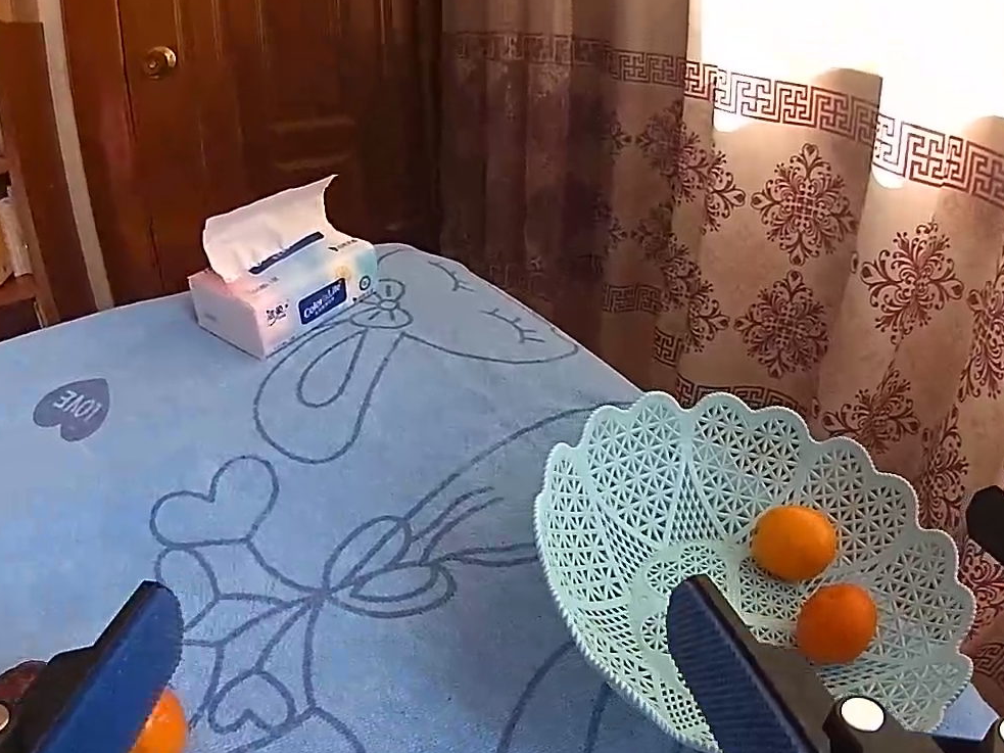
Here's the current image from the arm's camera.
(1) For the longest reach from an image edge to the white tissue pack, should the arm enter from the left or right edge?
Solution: right
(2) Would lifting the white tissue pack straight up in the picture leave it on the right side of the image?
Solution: no
